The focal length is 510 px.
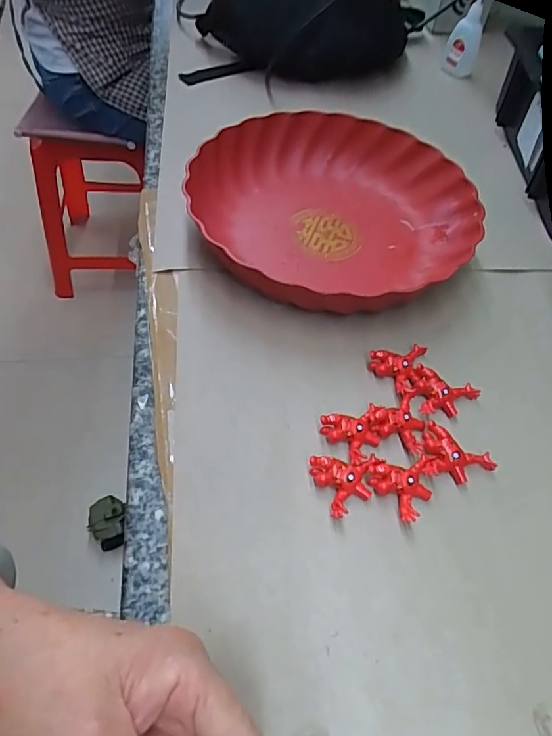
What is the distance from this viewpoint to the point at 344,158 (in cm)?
53.0

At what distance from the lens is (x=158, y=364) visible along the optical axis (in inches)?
14.56

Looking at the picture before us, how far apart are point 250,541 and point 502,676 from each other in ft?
0.484

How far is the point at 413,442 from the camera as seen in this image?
33.3 cm

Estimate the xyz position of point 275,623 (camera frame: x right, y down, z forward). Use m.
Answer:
(-0.001, 0.134, 0.267)

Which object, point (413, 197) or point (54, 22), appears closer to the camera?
point (413, 197)

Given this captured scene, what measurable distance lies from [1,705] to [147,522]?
0.463ft

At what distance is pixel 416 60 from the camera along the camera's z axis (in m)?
0.737

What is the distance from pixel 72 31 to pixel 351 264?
35.07 inches

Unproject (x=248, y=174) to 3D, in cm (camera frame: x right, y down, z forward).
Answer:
(-2.7, -19.0, 49.9)

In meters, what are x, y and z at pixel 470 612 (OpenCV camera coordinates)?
(0.107, 0.135, 0.281)

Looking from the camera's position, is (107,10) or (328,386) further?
(107,10)

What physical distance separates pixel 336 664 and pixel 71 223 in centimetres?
161.7

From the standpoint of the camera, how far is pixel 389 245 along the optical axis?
467mm

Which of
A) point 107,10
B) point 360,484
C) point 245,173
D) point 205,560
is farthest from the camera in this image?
point 107,10

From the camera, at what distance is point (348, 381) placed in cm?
37.2

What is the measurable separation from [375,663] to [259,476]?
0.393 ft

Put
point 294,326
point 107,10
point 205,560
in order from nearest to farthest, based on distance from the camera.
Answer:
point 205,560, point 294,326, point 107,10

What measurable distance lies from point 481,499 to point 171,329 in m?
0.247

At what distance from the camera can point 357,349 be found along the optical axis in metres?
0.387

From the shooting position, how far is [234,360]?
1.232ft

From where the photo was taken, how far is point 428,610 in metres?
0.279

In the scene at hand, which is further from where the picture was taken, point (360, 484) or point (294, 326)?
point (294, 326)
